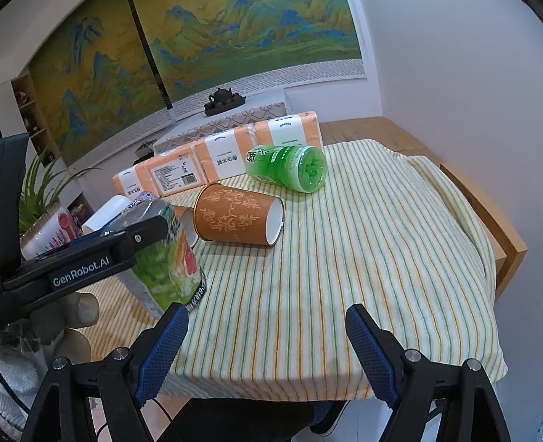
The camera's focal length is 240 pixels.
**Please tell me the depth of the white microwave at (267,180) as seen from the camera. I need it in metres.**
Not in frame

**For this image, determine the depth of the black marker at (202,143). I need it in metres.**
Black marker not visible

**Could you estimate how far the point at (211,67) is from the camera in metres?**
Around 1.4 m

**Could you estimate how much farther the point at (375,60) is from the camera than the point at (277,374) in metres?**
Around 1.1 m

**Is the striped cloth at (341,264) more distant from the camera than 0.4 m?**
No

